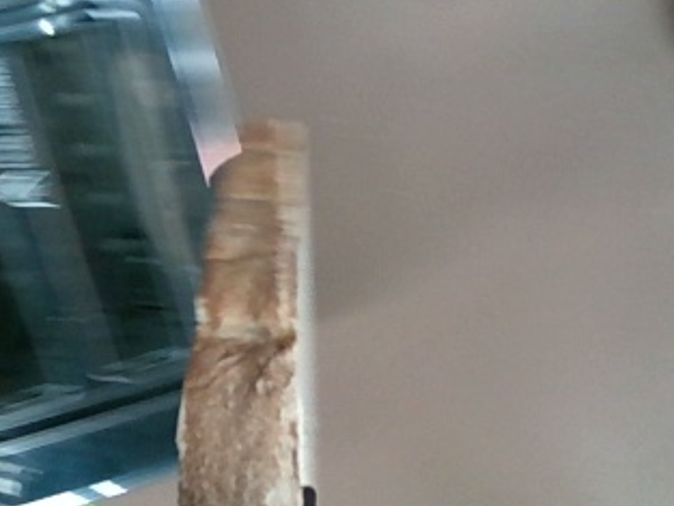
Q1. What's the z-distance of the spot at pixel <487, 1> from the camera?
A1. Roughly 0.504m from the viewpoint.

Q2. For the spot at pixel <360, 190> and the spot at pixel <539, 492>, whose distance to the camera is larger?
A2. The spot at pixel <539, 492> sits farther back.

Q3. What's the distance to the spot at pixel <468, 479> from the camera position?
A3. Maybe 0.639m.

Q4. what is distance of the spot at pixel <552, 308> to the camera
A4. Its depth is about 0.600m.

